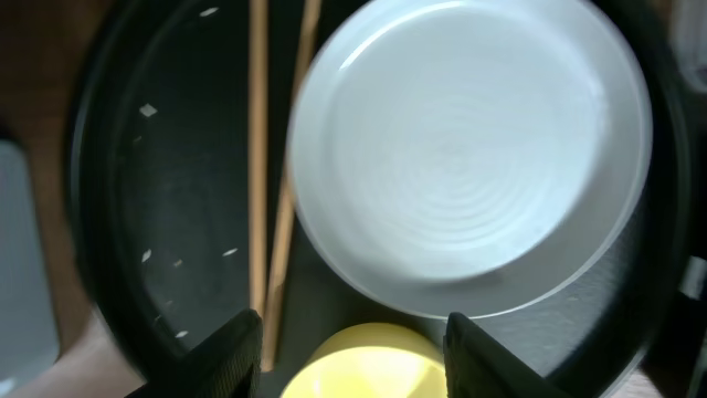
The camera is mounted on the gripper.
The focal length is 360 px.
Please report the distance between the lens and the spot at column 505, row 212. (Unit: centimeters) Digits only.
21.6
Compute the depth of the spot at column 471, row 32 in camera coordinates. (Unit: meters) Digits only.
0.193
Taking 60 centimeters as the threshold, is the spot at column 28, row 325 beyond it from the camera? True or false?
False
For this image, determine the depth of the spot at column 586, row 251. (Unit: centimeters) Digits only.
20.1
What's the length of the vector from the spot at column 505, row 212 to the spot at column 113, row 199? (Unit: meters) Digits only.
0.250
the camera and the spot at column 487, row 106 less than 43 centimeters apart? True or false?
True
